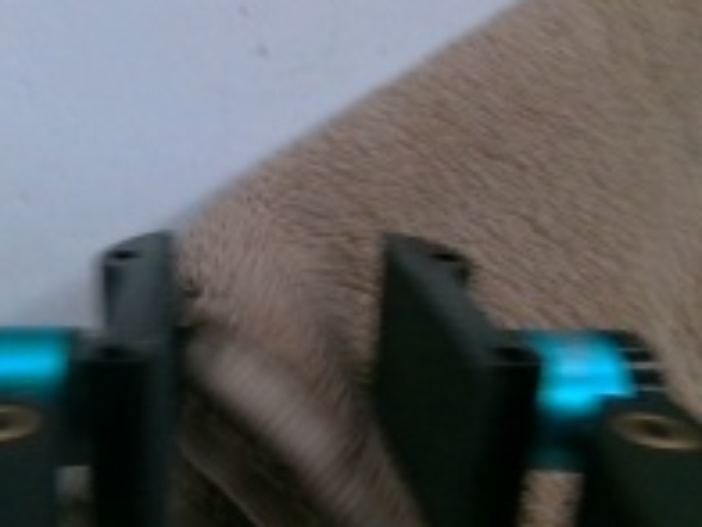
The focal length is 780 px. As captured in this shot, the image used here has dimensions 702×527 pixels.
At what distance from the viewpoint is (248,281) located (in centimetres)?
11.3

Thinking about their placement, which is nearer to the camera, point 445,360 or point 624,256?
point 445,360

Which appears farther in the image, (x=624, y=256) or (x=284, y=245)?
(x=624, y=256)

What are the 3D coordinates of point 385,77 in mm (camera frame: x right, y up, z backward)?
(7, 45, -191)

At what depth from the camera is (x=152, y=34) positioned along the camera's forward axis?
0.168 meters

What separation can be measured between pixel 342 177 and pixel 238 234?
0.028m

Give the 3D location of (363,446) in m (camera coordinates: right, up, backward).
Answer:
(0.001, -0.024, -0.103)

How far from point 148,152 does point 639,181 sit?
102mm

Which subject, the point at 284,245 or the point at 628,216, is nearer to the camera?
the point at 284,245

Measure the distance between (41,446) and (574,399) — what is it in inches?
1.99

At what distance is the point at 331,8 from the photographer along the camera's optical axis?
0.196 m

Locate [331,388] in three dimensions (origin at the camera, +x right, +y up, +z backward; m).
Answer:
(-0.003, -0.017, -0.107)

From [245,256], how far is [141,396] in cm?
4.9

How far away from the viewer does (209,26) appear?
176 millimetres

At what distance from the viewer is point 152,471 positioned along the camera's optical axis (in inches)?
2.93

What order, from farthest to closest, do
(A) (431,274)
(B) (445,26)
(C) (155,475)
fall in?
(B) (445,26) > (A) (431,274) > (C) (155,475)

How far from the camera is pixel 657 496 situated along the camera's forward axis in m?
0.066

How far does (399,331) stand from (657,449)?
0.033 meters

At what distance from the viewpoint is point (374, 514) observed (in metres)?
0.098

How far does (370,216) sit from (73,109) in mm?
63

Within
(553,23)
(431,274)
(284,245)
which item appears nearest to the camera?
(431,274)

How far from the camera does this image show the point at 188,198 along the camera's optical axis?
15.0 cm

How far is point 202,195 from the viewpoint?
0.499 ft
